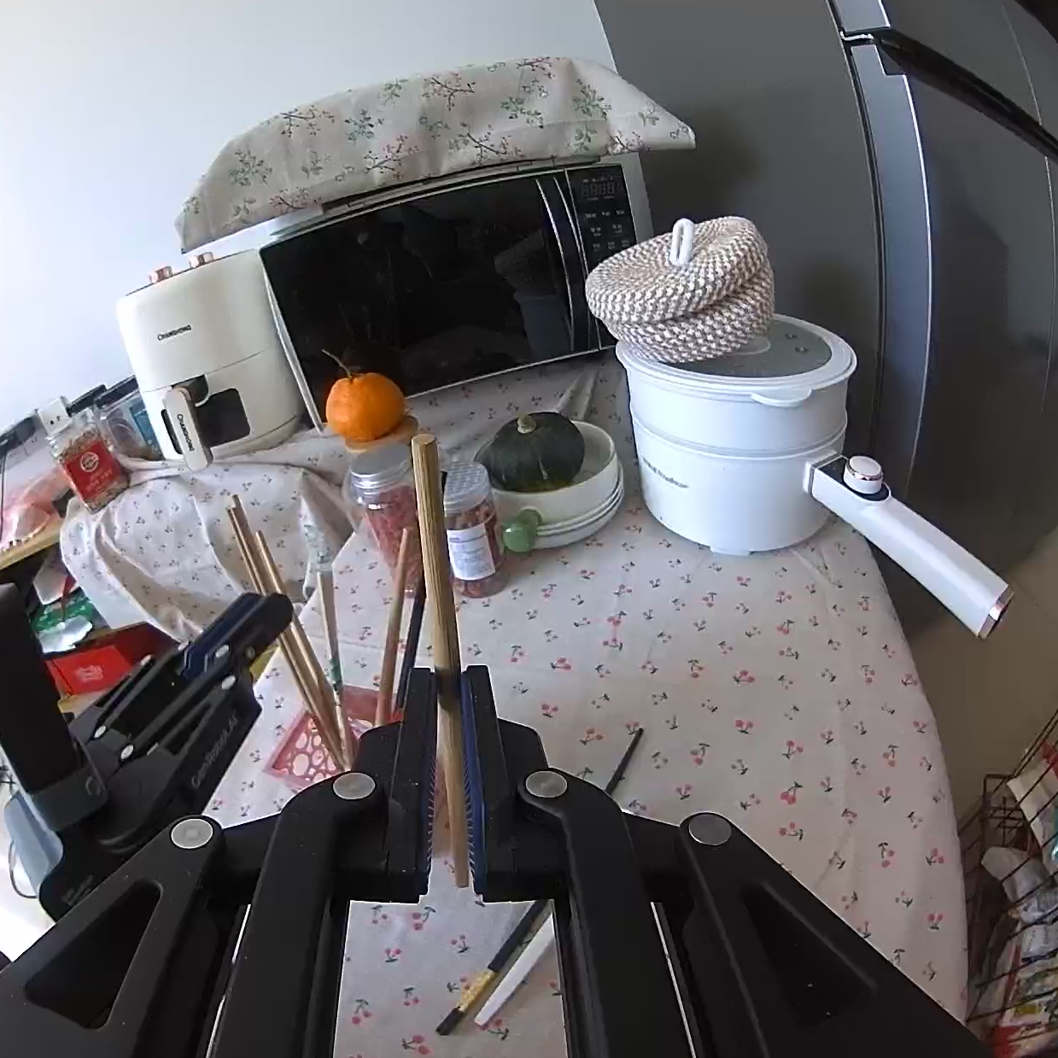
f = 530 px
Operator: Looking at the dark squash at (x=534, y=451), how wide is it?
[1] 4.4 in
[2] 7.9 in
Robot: 1
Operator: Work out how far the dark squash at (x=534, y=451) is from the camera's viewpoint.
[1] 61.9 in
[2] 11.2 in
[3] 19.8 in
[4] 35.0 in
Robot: 3
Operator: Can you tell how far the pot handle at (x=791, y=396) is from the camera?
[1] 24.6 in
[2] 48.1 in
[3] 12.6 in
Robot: 3
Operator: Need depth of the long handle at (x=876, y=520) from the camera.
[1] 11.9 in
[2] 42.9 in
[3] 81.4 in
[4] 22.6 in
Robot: 1
